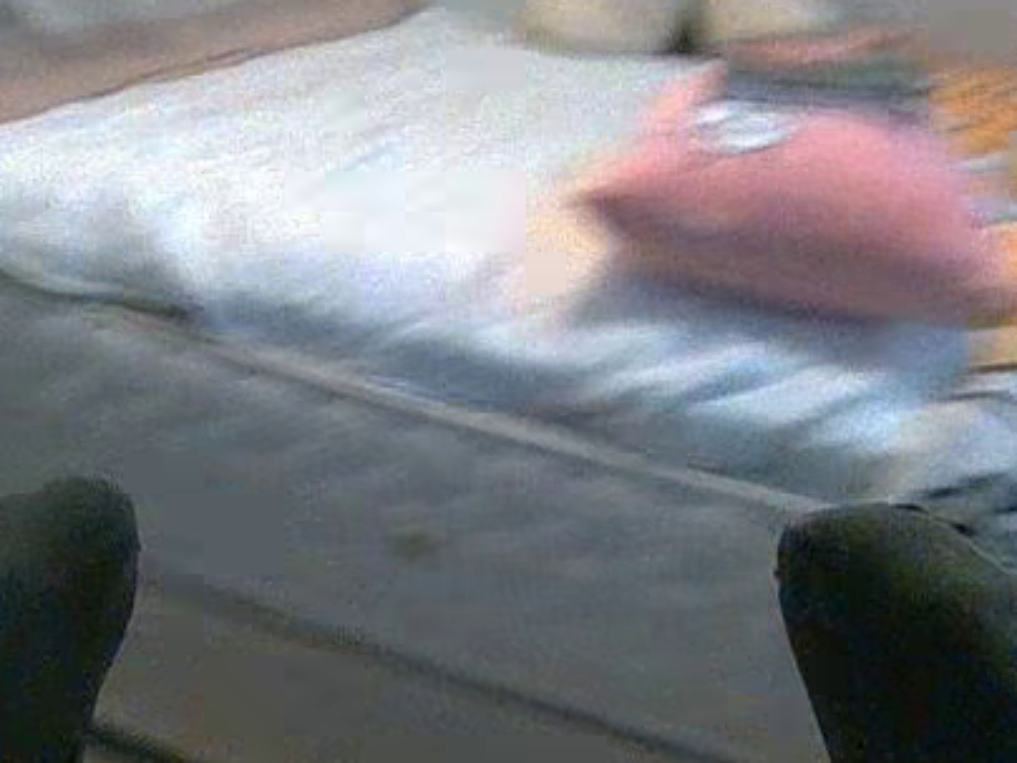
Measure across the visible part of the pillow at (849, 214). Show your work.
True span ≈ 23.9 cm
Edges: (625, 158), (1003, 253)
Span in pixels = √((1003 − 625)² + (253 − 158)²) = 390 px
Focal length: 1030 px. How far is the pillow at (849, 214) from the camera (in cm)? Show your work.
Distance = focal length × true span ÷ span in pixels = 1030 × 23.9 ÷ 390 = 63.1 cm
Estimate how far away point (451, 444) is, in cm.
74.7
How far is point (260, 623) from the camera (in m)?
0.887
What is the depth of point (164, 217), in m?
0.818
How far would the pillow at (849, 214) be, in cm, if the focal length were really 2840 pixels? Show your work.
Distance = focal length × true span ÷ span in pixels = 2840 × 23.9 ÷ 390 = 174.0 cm
